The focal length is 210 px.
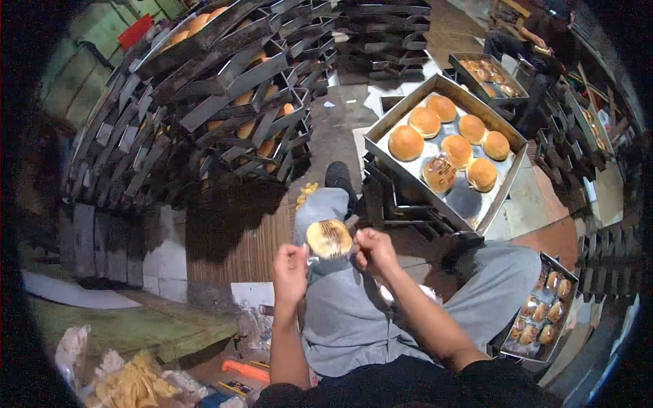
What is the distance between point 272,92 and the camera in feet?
2.19

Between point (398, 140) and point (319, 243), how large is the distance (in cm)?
34.9

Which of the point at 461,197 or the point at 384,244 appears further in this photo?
the point at 461,197

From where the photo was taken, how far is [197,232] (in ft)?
3.62

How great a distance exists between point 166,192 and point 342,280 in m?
1.37

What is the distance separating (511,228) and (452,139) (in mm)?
776

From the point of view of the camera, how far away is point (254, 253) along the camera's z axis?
3.410ft

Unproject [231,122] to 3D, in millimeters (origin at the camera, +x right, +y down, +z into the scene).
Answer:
(-393, -316, 683)

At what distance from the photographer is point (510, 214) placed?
0.87m

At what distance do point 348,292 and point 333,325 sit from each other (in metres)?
0.09

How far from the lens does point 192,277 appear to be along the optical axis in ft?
3.37

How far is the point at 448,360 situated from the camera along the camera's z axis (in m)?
0.28

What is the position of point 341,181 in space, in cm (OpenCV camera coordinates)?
(3.2, -12.2, 104.8)

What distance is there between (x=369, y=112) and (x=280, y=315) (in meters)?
1.14

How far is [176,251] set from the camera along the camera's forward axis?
110.1cm

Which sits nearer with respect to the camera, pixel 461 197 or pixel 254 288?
pixel 461 197

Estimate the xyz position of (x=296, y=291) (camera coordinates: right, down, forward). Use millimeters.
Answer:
(-72, 159, 360)

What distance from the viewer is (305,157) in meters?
1.10

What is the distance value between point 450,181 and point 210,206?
4.046 feet

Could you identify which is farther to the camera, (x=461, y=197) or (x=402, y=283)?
(x=461, y=197)

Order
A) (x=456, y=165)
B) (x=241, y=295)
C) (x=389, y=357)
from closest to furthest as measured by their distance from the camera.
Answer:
(x=389, y=357)
(x=456, y=165)
(x=241, y=295)

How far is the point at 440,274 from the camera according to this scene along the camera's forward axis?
0.88 metres

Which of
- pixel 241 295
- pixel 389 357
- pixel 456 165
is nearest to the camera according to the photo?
pixel 389 357
